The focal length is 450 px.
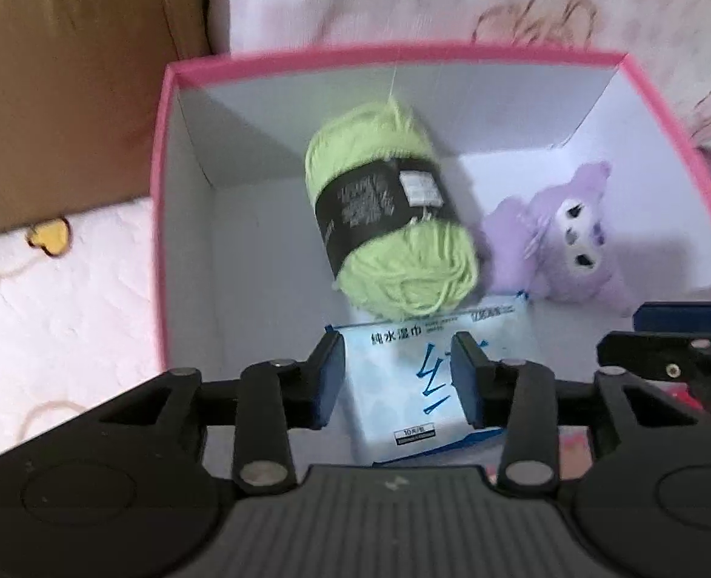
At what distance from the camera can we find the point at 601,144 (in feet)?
0.842

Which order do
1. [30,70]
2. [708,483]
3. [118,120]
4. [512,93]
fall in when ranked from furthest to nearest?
[512,93]
[118,120]
[30,70]
[708,483]

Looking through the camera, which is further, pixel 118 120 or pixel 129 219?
pixel 129 219

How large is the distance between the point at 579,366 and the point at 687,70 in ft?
0.758

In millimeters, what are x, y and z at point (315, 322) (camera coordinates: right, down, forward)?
(-21, 18, 241)

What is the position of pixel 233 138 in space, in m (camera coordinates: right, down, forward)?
(-0.067, -0.079, 0.228)

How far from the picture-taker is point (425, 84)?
8.55 inches

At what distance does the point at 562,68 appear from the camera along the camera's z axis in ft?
0.710

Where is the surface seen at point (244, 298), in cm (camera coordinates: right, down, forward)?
(-6.0, 0.5, 24.3)

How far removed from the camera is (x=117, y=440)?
69 millimetres

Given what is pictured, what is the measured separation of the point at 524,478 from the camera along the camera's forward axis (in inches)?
2.39

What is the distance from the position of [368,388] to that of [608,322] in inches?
5.71

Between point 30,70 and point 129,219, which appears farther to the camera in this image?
point 129,219

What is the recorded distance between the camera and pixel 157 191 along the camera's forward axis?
0.154 metres

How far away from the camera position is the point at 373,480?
0.210 ft

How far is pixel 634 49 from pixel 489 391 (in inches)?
10.42

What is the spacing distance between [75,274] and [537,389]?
0.249 m

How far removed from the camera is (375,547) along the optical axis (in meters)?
0.051

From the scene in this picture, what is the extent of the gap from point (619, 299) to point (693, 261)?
0.171ft

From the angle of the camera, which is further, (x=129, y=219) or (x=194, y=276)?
(x=129, y=219)

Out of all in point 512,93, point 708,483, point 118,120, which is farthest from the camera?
point 512,93

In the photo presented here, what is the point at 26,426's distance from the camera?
194 mm

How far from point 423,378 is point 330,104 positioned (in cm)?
14.7
